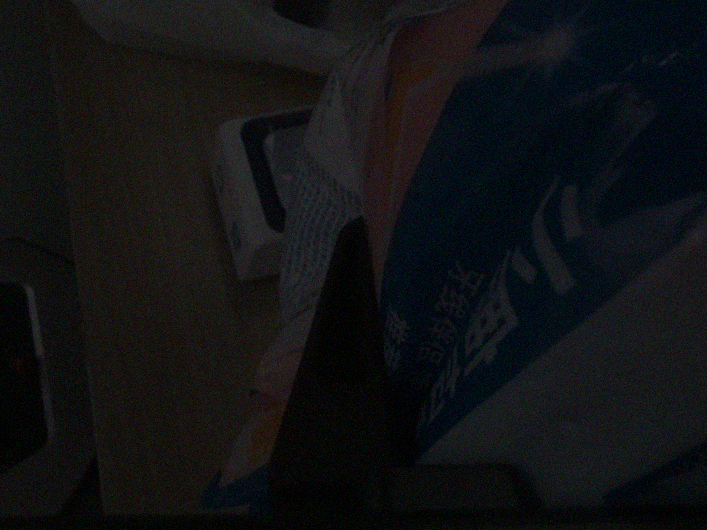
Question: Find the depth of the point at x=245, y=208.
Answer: Approximately 28.6 cm

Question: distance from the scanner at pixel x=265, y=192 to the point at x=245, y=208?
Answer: Approximately 1.6 cm

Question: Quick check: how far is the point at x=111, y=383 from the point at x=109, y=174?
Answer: Approximately 14.2 cm

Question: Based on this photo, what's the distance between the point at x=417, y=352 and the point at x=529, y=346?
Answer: Approximately 2.1 cm

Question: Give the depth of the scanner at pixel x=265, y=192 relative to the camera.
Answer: Approximately 28.7 cm

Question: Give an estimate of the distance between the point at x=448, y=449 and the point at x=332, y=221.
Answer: Approximately 6.9 cm

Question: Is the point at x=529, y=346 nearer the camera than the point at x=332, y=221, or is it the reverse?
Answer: The point at x=529, y=346

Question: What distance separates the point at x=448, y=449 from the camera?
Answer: Approximately 6.6 cm

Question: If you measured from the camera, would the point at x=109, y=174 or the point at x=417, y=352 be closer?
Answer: The point at x=417, y=352

